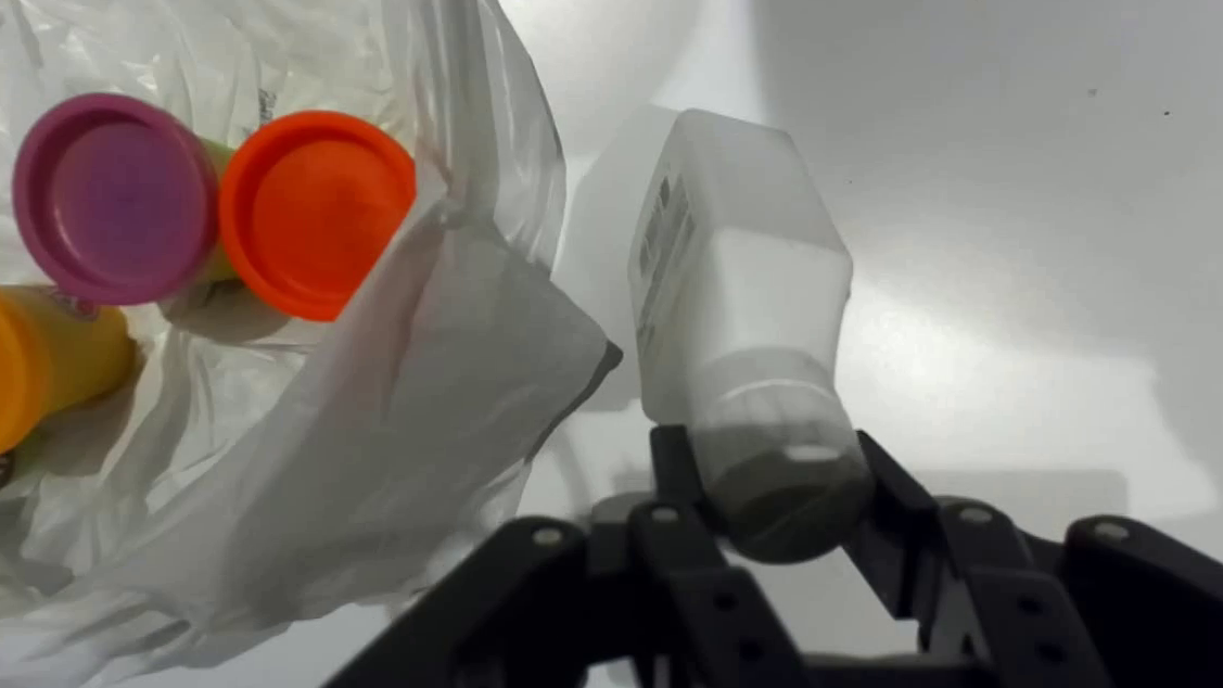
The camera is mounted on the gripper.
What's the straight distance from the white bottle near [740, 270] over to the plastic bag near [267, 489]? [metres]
0.117 m
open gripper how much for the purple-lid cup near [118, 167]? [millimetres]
50 mm
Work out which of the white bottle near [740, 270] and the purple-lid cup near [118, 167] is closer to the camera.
the white bottle
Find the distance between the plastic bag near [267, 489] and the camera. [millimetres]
182 mm
